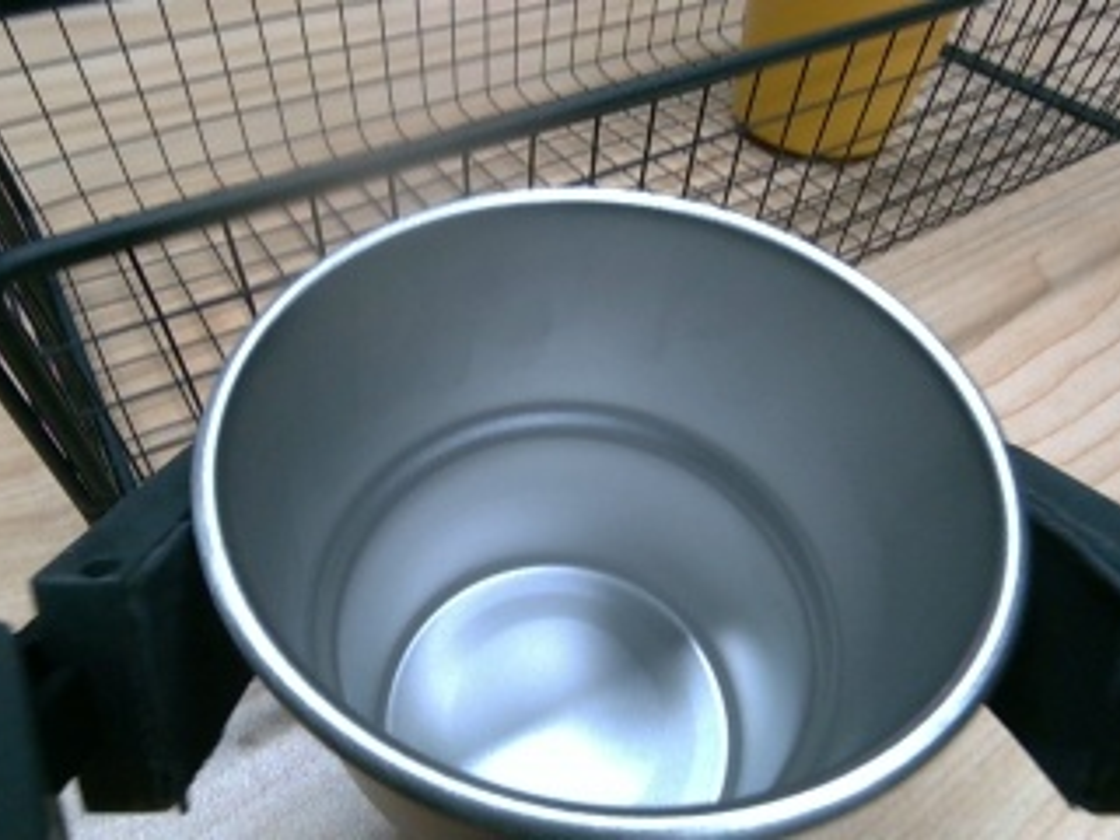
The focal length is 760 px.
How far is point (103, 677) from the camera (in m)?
0.062
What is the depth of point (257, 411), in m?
0.073
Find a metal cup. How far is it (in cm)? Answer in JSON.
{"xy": [659, 593], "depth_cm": 11.8}
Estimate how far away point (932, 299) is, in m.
0.220
